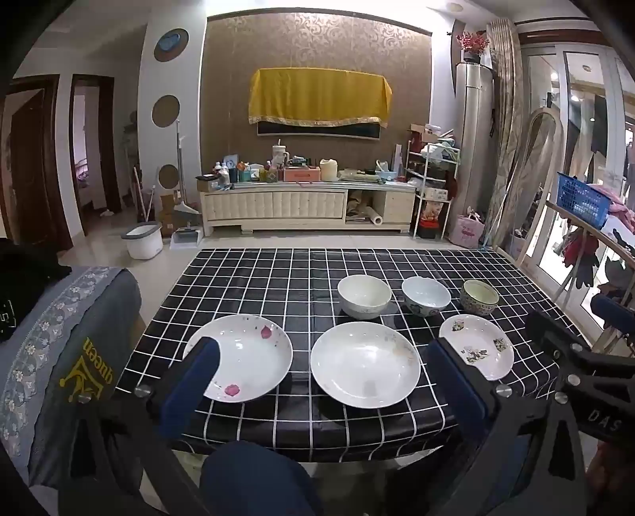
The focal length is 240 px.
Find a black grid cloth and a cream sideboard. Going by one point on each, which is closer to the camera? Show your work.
Black grid cloth: at (289, 287), depth ≈ 58.4 cm
Cream sideboard: at (252, 206), depth ≈ 177.5 cm
Compare the depths: 58.4 < 177.5
Closer: black grid cloth
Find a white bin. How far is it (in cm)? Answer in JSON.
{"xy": [144, 241], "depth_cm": 138.8}
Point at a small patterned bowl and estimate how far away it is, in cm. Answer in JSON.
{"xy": [481, 293], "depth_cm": 53.2}
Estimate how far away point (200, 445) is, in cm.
25.1
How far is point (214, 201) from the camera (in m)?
1.711
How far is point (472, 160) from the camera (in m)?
1.659
